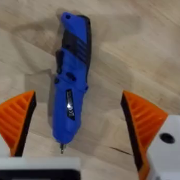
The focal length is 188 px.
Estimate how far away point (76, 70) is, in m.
0.28
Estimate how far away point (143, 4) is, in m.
0.30
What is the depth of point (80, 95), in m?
0.29
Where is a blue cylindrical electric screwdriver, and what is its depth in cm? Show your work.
Position in the image: (71, 83)
Opposite edges: (67, 143), (75, 15)
Span in pixels = sqrt((75 - 67)^2 + (143 - 15)^2) = 128 px
Physical span ≈ 19.7 cm
Depth = focal length * physical span / span in pixels = 188 * 19.7 / 128 = 28.9 cm
